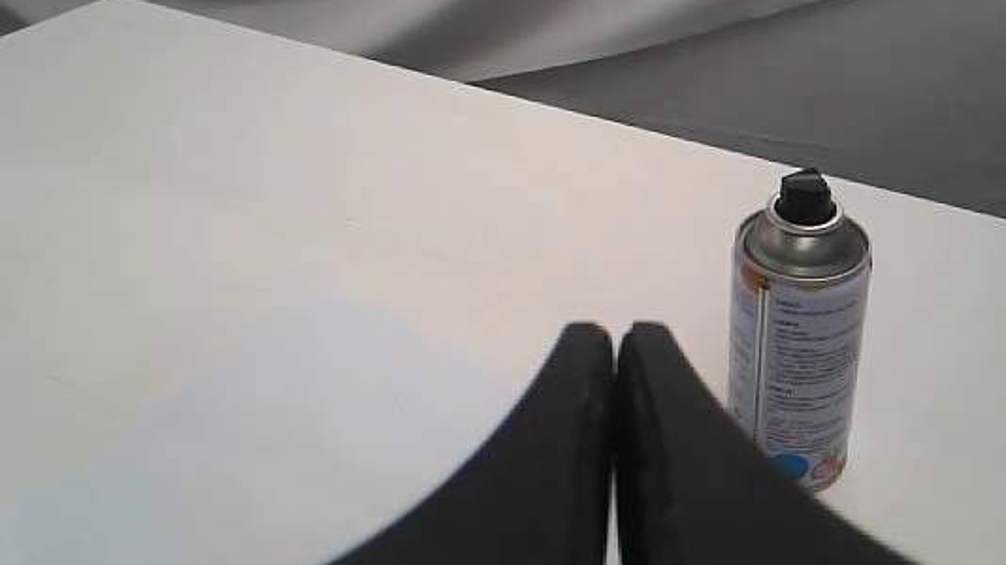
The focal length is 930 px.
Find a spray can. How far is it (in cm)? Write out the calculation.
Location: (797, 358)
Edges: (729, 318), (862, 336)
Size in the image = √((862 − 729)² + (336 − 318)²) = 134 px
Actual size ≈ 6.0 cm
Distance = focal length × actual size ÷ size in the image = 930 × 6.0 ÷ 134 = 41.6 cm
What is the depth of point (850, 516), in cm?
45.8
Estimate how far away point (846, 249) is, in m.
0.410
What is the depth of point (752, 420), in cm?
45.0
